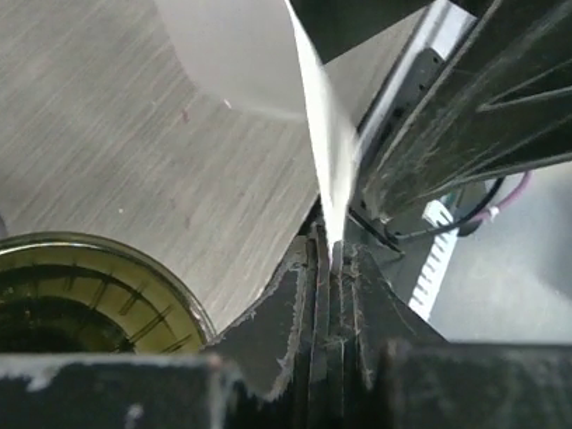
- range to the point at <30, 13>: 375 mm
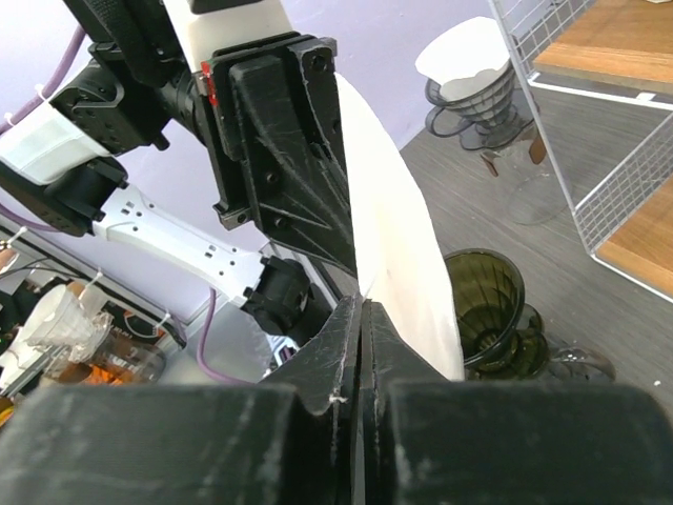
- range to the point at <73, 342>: 802 mm
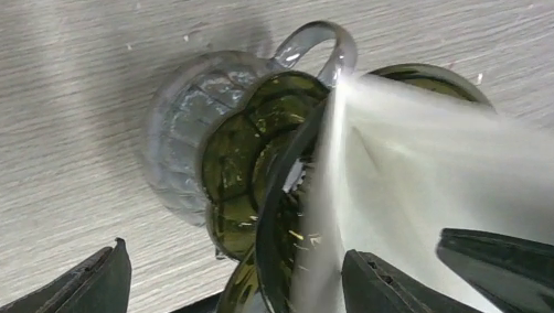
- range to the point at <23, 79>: 252 mm
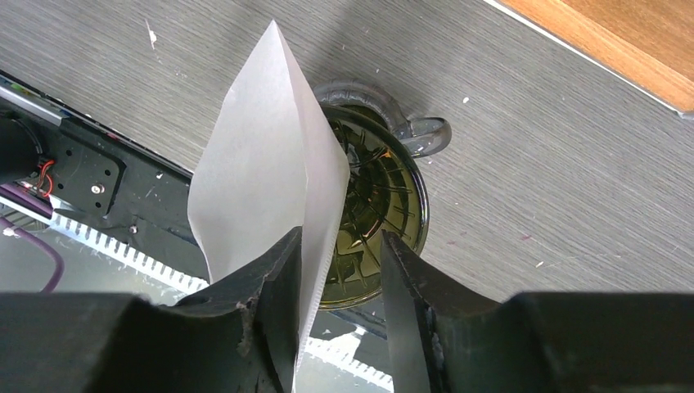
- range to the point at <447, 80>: 302 mm
